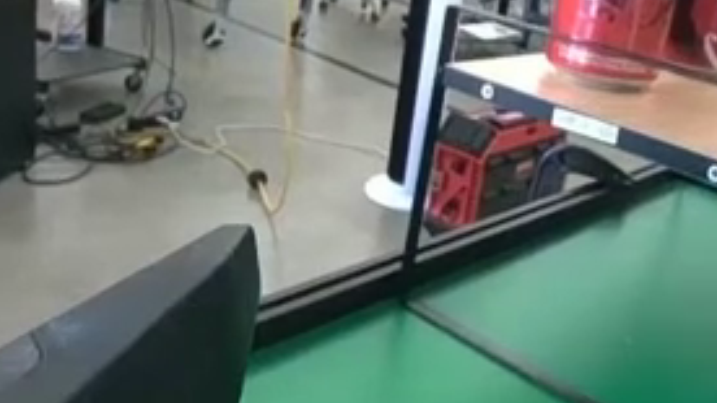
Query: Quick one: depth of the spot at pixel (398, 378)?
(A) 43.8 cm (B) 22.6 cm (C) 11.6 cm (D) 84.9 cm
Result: A
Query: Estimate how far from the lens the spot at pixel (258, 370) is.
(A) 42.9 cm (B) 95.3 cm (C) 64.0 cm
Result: A
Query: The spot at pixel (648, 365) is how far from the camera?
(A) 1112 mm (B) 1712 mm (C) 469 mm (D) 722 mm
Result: C
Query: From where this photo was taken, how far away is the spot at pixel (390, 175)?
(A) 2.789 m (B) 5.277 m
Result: A
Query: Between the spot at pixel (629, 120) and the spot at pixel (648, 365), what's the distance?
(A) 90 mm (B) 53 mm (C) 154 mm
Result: C
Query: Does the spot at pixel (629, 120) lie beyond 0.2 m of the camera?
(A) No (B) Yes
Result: B
